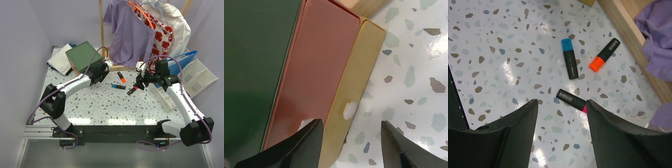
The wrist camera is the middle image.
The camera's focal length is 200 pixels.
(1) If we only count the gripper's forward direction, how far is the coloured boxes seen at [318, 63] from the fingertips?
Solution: 0.020m
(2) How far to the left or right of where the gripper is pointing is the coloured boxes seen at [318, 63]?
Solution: 0.021m to the left
